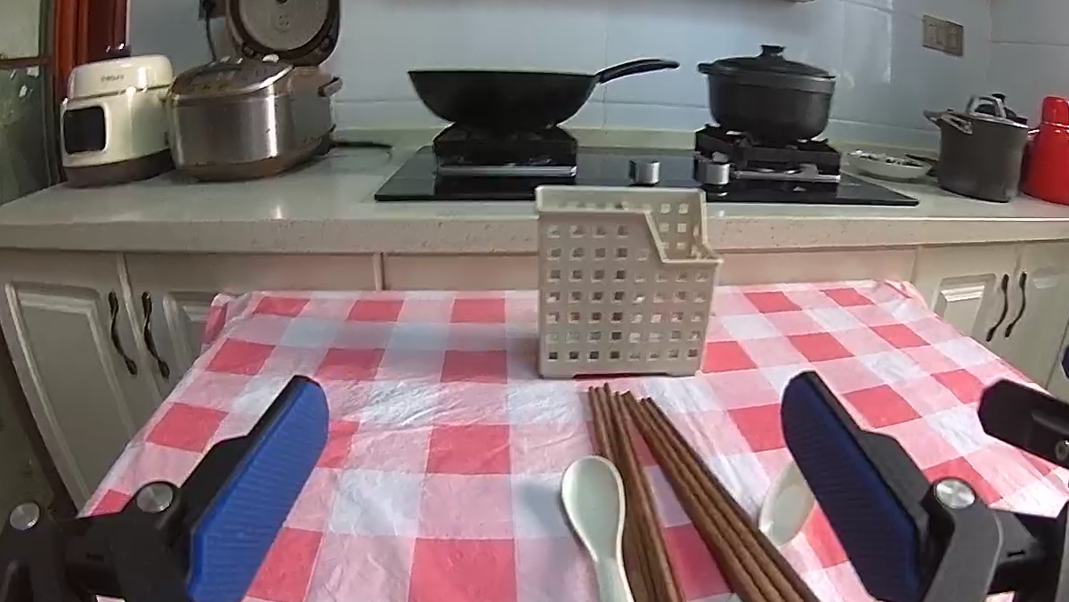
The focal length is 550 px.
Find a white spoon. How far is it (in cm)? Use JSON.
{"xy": [603, 540], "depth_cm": 26.6}
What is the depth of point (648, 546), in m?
0.261
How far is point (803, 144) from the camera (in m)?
0.871
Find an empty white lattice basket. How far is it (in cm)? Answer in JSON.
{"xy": [621, 300], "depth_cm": 43.5}
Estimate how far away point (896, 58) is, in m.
1.219
